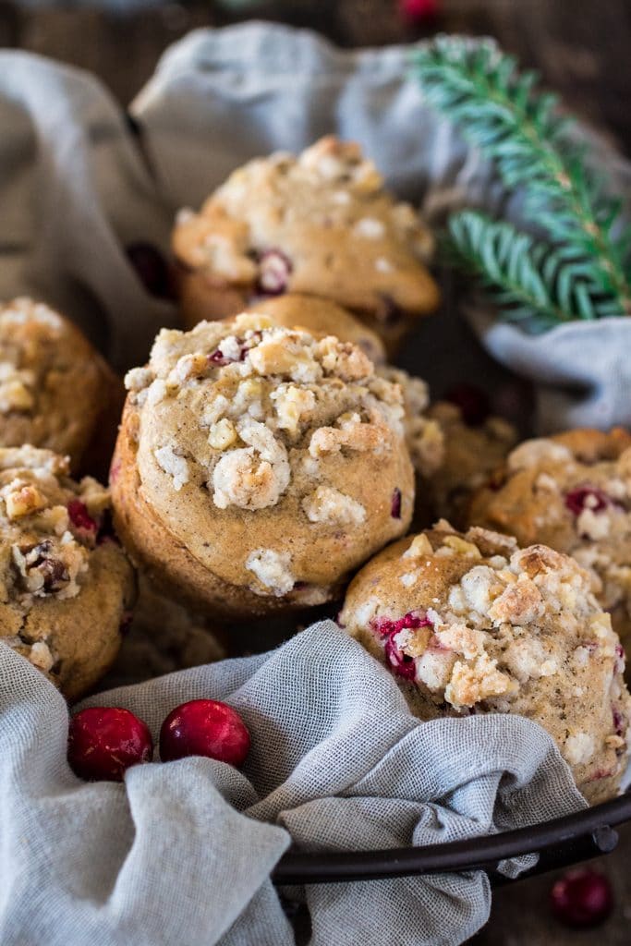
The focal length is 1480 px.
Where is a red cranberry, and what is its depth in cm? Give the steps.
Location: (204, 733)
Endpoints: (160, 731), (248, 736)
Apparent size = √((248 − 160)² + (736 − 731)²) = 88 px
Real size ≈ 1.9 cm
Depth = focal length × real size ÷ apparent size = 1480 × 1.9 ÷ 88 = 32.0 cm
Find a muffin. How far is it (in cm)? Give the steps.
Location: (259, 466)
Endpoints: (114, 466), (408, 464)
Apparent size = √((408 − 114)² + (466 − 464)²) = 294 px
Real size ≈ 6.4 cm
Depth = focal length × real size ÷ apparent size = 1480 × 6.4 ÷ 294 = 32.2 cm
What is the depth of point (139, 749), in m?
0.306
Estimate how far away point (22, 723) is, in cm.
29.4
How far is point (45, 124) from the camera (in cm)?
43.2
